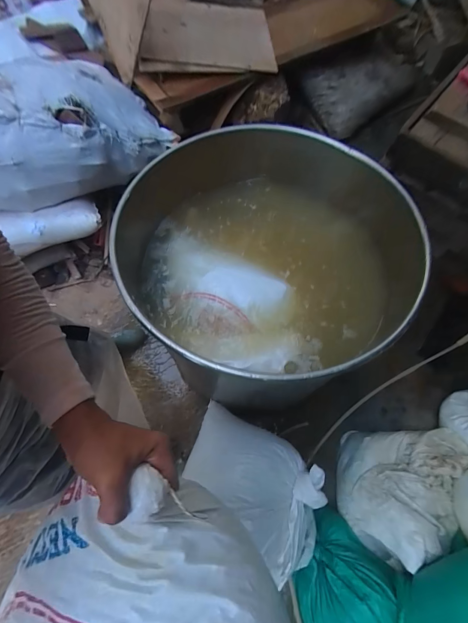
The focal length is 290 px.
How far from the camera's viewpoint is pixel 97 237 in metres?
1.61

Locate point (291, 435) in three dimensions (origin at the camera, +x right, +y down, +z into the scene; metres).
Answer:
(0.243, 0.530, 1.224)

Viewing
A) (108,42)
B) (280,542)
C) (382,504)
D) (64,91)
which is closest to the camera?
(280,542)

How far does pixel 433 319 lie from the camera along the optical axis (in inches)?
49.79

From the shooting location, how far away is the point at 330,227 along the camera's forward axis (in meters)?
0.97

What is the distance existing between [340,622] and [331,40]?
2.49 metres

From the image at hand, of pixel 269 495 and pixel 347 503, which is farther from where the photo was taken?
pixel 347 503

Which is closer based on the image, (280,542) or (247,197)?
(280,542)

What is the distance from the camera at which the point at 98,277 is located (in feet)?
5.04

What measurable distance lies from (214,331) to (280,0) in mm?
1811

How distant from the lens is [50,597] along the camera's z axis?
1.002ft

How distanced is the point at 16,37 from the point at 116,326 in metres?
1.36

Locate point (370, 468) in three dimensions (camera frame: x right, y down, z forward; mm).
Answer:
(504, 582, 1054)

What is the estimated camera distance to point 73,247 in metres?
1.54

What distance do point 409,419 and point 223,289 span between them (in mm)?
988

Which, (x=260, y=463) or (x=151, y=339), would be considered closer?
(x=260, y=463)

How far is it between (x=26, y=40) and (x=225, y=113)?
92.2cm

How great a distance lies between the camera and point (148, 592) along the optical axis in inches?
11.42

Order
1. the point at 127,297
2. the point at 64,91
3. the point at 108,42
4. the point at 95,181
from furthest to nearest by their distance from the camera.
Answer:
the point at 108,42
the point at 95,181
the point at 64,91
the point at 127,297

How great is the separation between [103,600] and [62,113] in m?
1.38

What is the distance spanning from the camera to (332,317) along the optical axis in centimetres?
85.0

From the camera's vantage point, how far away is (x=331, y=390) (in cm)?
119.3

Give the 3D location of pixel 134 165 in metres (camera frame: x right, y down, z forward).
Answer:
(-0.442, -0.648, 1.351)
